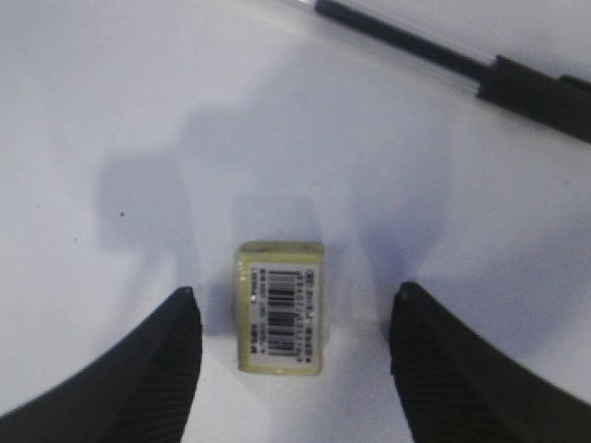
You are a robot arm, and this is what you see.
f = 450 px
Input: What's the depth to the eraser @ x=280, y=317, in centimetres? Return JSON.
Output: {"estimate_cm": 11.3}
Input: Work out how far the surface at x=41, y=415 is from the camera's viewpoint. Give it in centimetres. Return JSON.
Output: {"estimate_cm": 6.6}
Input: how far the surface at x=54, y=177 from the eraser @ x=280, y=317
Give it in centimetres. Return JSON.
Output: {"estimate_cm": 7.4}
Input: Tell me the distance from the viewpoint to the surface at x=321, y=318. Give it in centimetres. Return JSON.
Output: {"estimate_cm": 11.4}
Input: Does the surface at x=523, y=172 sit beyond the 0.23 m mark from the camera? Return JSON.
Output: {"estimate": false}
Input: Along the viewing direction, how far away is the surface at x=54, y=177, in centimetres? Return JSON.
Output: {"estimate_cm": 12.7}
